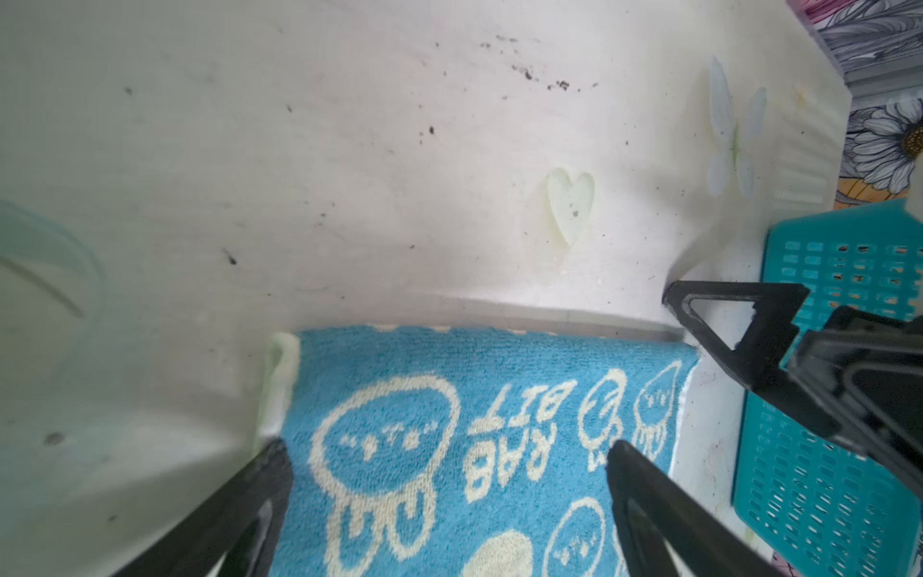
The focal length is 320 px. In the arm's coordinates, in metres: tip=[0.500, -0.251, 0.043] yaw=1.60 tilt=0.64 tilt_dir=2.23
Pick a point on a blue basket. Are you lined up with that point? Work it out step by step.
Blue basket: at (818, 499)
Going straight down, the gripper lands at: (414, 427)
Gap right in the image ~ 0.340 m
Gap up in the image ~ -0.138 m
Image right, in the arm's axes = (cos(yaw), sin(yaw)) = (cos(1.60), sin(1.60)) = (-0.029, 1.000)
Image up, in the arm's axes = (-sin(yaw), cos(yaw)) = (-1.000, -0.029)
Move = gap right * image right + gap up * image up = 0.340 * (-0.029, 1.000) + (-0.138) * (-1.000, -0.029) = (0.128, 0.344) m
Target = tip + move = (0.500, -0.251) + (0.128, 0.344) = (0.628, 0.093) m
Length of the move = sqrt(0.128**2 + 0.344**2) = 0.367 m
Lined up (within 0.02 m)? 0.367 >= 0.02, so no
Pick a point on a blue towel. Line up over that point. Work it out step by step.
Blue towel: at (450, 435)
Going straight down, the gripper lands at: (414, 427)
Gap right in the image ~ 0.015 m
Gap up in the image ~ -0.008 m
Image right, in the arm's axes = (cos(yaw), sin(yaw)) = (cos(1.60), sin(1.60)) = (-0.029, 1.000)
Image up, in the arm's axes = (-sin(yaw), cos(yaw)) = (-1.000, -0.029)
Move = gap right * image right + gap up * image up = 0.015 * (-0.029, 1.000) + (-0.008) * (-1.000, -0.029) = (0.008, 0.015) m
Target = tip + move = (0.500, -0.251) + (0.008, 0.015) = (0.508, -0.236) m
Length of the move = sqrt(0.008**2 + 0.015**2) = 0.017 m
Lined up to begin with (within 0.02 m)? 0.017 < 0.02, so yes
